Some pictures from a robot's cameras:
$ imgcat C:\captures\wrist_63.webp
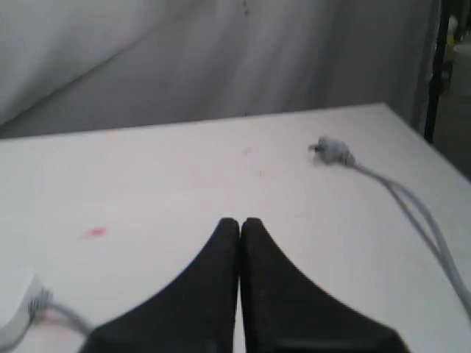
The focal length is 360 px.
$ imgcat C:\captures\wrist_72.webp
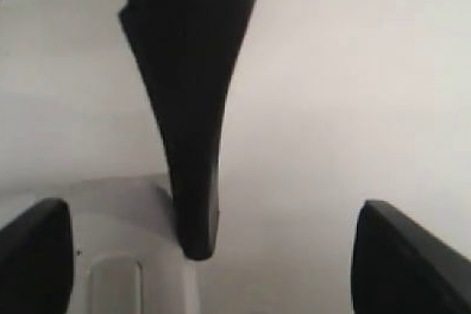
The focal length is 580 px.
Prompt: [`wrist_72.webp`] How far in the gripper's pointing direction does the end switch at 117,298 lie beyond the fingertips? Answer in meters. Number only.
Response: 0.012

